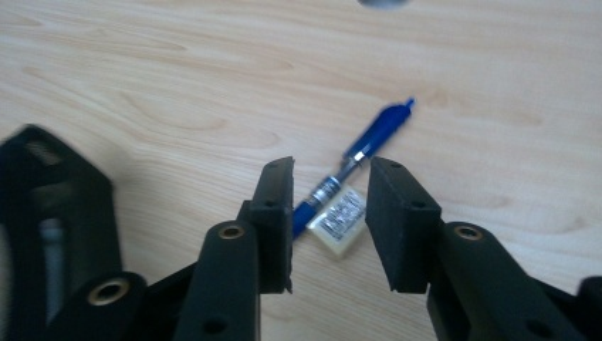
Before the grasp: does the small labelled eraser fit within a 0.94 cm grip aperture?
[A] Yes [B] No
[B] No
Tell me: the blue pen or the small labelled eraser, which is nearer the camera?
[A] the small labelled eraser [B] the blue pen
[A] the small labelled eraser
Okay, and how long is the small labelled eraser?
[A] 3.1 cm [B] 7.8 cm [C] 4.9 cm [D] 2.0 cm
[A] 3.1 cm
